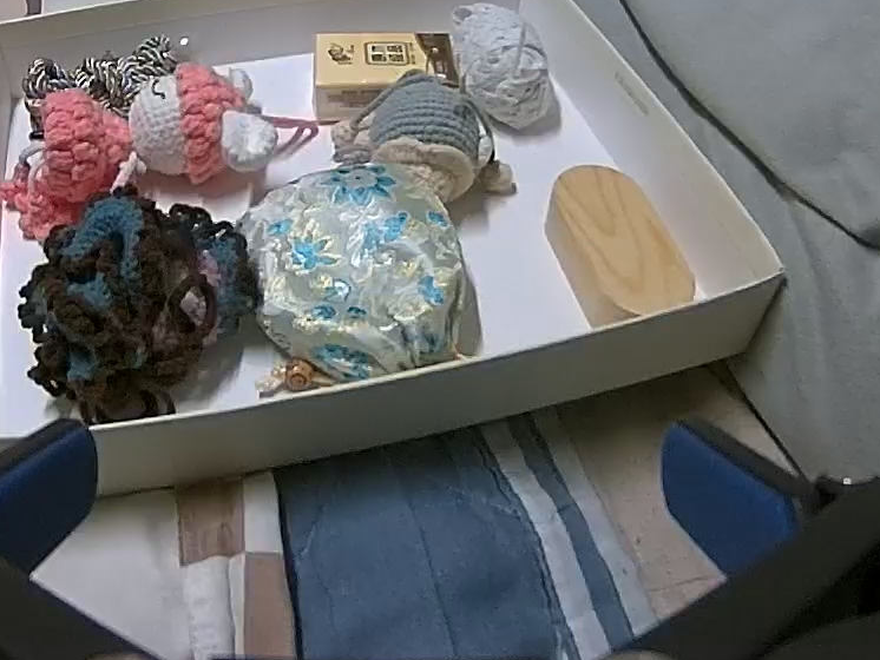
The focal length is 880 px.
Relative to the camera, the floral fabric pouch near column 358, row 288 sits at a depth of 32.9 centimetres.
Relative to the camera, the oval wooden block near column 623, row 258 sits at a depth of 35.8 centimetres.
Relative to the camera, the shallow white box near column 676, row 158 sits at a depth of 38.8 centimetres.
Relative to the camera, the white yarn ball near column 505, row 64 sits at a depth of 43.2 centimetres.
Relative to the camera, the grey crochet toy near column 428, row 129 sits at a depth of 37.9 centimetres.
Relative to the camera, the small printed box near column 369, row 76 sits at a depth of 44.0 centimetres.
